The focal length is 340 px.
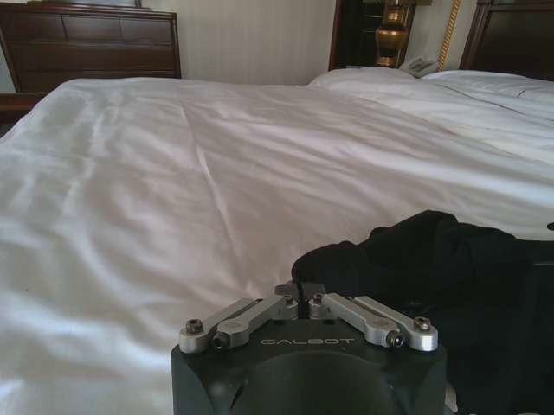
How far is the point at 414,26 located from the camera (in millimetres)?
2393

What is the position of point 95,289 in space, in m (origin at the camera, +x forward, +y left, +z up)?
(0.333, 0.179, -0.075)

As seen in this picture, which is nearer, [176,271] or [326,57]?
[176,271]

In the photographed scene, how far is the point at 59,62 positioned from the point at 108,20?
0.461 metres

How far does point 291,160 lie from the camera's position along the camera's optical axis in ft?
2.186

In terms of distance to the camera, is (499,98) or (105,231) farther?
(499,98)

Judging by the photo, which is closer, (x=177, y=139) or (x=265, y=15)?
(x=177, y=139)

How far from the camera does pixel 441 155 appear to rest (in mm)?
721

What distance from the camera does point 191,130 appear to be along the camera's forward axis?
77.2 cm

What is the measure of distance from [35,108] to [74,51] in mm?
1819

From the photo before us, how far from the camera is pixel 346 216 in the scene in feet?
1.668

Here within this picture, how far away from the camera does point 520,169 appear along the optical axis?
702 mm

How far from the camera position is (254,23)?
3152 mm

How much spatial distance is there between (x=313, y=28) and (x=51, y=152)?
329.0 cm

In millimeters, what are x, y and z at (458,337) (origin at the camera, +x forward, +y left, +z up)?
(257, -137, -95)

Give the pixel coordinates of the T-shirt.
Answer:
(433,260)

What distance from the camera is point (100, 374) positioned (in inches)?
9.94

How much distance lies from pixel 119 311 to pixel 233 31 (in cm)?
332.7
